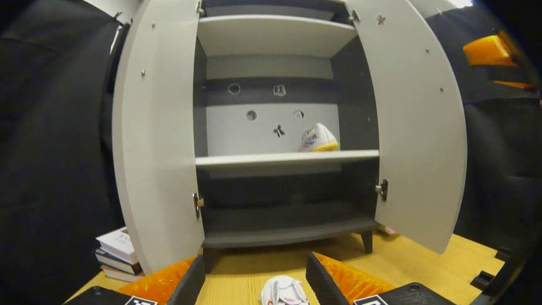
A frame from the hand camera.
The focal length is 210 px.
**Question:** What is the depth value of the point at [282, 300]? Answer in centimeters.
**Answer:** Approximately 25.4 cm.

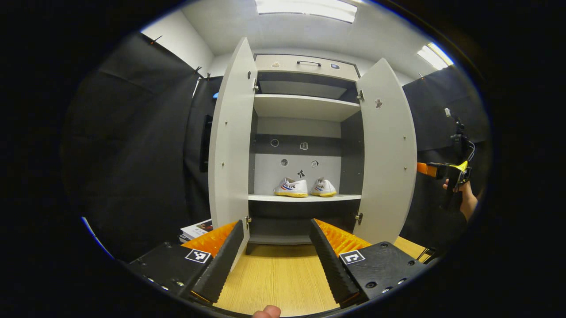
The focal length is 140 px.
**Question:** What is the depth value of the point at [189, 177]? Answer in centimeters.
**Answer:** Approximately 86.5 cm.

